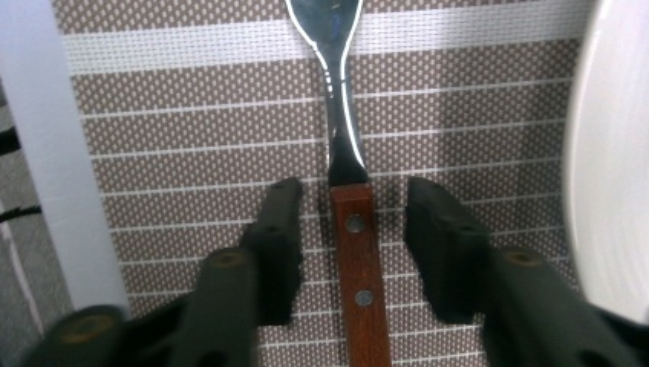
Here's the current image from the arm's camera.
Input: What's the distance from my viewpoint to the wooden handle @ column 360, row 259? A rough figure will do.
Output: 9 cm.
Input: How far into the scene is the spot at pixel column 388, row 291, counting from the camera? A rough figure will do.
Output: 12 cm.
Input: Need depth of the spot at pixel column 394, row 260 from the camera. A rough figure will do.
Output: 12 cm.
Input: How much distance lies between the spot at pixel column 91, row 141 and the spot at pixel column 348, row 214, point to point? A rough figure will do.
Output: 9 cm.
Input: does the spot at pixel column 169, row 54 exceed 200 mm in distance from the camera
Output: No.
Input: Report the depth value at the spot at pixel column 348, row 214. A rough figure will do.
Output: 9 cm.
